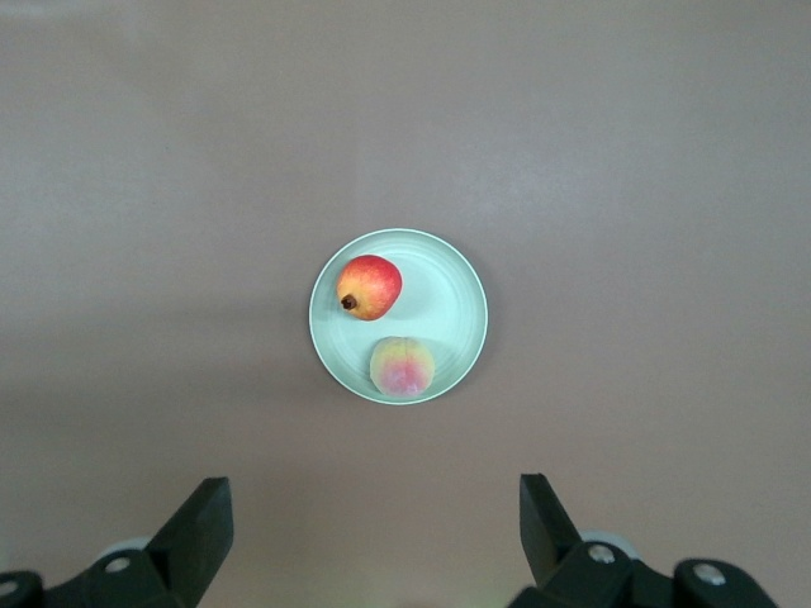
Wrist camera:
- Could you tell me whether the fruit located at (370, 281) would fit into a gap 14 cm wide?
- Yep.
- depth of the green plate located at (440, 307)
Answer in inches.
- 24.9 in.
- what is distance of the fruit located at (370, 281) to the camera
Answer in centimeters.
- 55.1 cm.
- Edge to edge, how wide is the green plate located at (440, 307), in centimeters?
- 22.2 cm.
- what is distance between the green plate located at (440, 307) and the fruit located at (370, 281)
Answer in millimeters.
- 119 mm.
